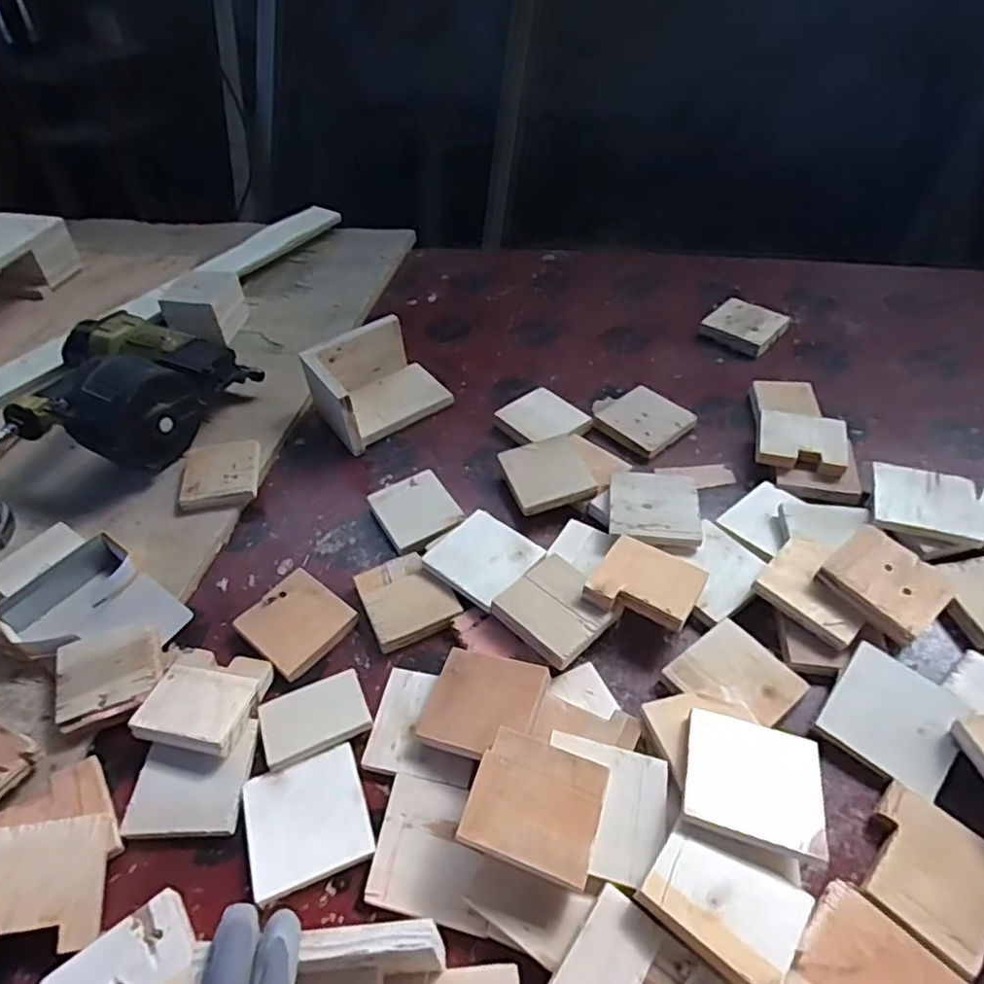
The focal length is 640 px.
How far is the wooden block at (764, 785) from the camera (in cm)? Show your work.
Edge pixels: (694, 708), (827, 862)
Real span ≈ 14.6 cm
Apparent span = √((827 − 694)² + (862 − 708)²) = 203 px
Distance from the camera = focal length × real span / apparent span = 640 × 14.6 / 203 = 46.0 cm
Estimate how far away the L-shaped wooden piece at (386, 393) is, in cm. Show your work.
Edge pixels: (323, 417), (419, 363)
Real span ≈ 14.3 cm
Apparent span = √((419 − 323)² + (417 − 363)²) = 110 px
Distance from the camera = focal length × real span / apparent span = 640 × 14.3 / 110 = 83.2 cm
